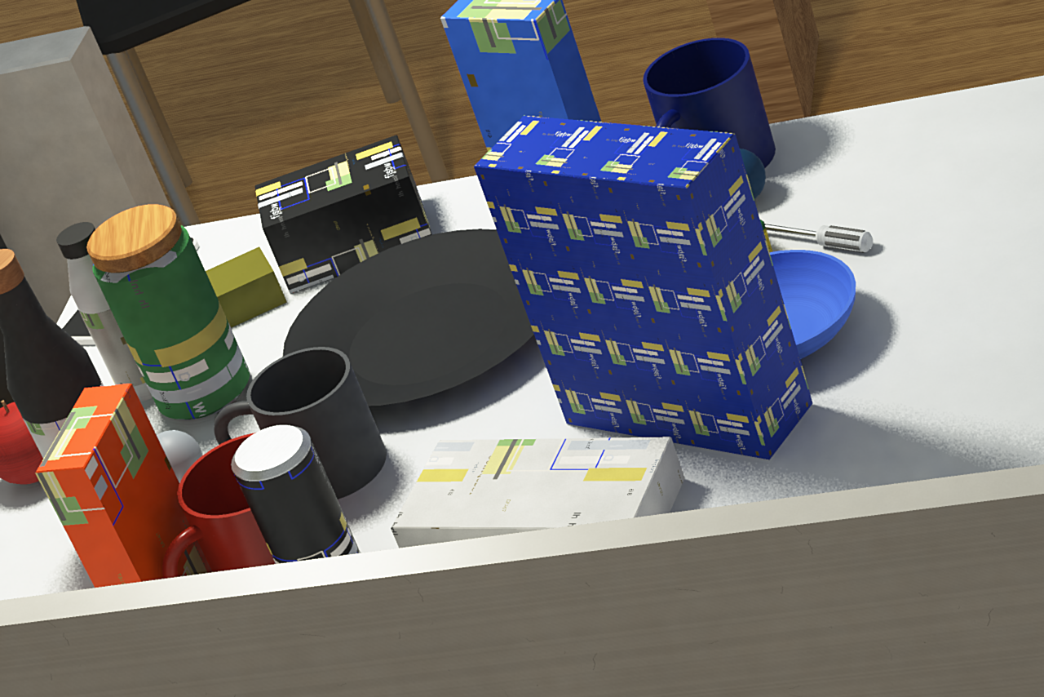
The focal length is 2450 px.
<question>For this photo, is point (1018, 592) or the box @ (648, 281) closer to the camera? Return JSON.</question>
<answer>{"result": "point (1018, 592)"}</answer>
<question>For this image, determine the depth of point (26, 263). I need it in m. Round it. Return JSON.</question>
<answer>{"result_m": 3.6}</answer>
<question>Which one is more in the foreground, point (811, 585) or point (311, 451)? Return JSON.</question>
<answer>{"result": "point (811, 585)"}</answer>
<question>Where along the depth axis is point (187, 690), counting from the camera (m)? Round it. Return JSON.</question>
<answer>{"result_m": 1.2}</answer>
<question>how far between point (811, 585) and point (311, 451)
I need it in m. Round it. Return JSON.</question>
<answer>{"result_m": 0.5}</answer>
